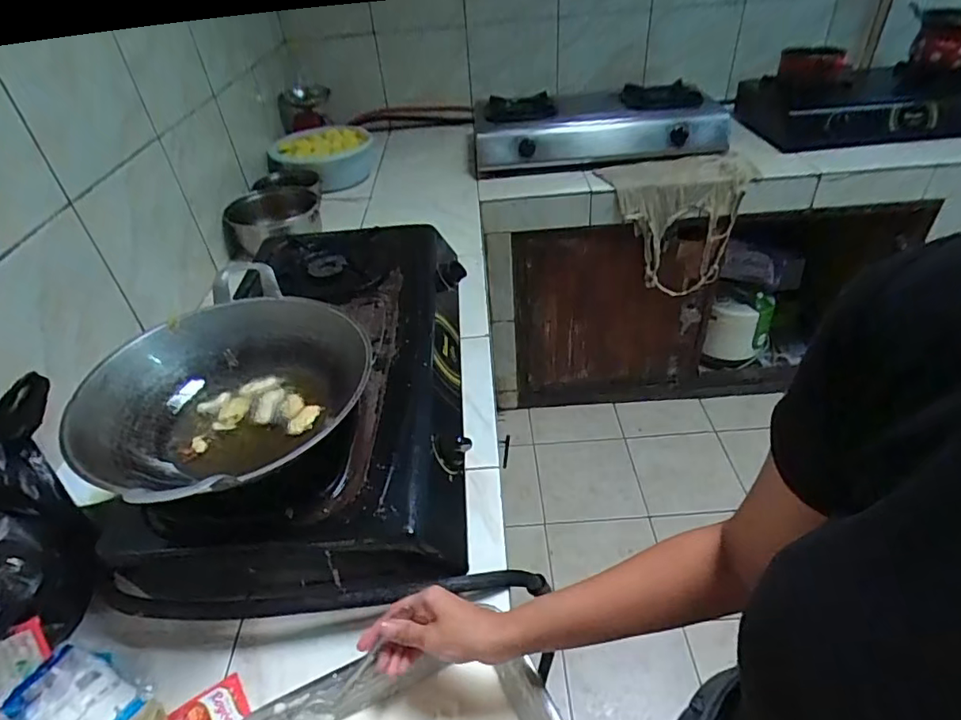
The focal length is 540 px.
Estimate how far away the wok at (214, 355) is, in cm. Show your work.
Opposite edges: (97, 489), (336, 307)
Actual size ≈ 32.7 cm
Apparent size = √((336 - 97)² + (489 - 307)²) = 300 px
Distance = focal length × actual size / apparent size = 540 × 32.7 / 300 = 58.9 cm
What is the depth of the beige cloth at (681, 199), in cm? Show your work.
Opposite edges: (593, 173), (758, 173)
Actual size ≈ 46.0 cm
Apparent size = 758 - 593 = 165 px
Distance = focal length × actual size / apparent size = 540 × 46.0 / 165 = 150.5 cm
